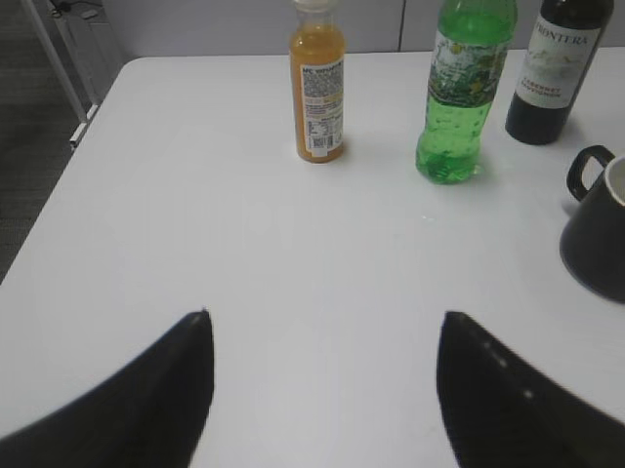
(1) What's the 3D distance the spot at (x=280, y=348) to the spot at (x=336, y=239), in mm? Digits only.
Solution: 121
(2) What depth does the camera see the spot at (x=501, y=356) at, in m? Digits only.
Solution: 0.095
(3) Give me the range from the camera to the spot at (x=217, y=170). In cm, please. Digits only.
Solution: 51.8
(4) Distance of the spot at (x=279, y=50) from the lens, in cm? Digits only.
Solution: 67.3
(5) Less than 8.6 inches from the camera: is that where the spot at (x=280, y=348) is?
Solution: no
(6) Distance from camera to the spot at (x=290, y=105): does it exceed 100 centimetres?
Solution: no
